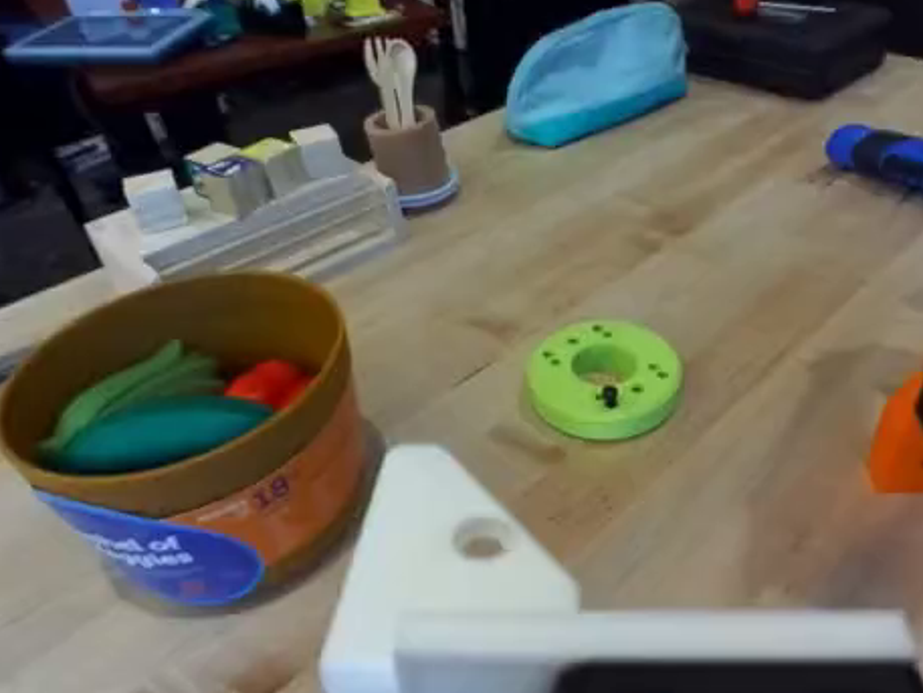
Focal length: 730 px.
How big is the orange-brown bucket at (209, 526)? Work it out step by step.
True size ≈ 15.3 cm
Edge pixels: (131, 295), (263, 586)
Size in pixels = √((263 - 131)² + (586 - 295)²) = 320 px
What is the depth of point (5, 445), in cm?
27.4
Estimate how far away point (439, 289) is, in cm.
52.1
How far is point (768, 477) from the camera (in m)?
0.377
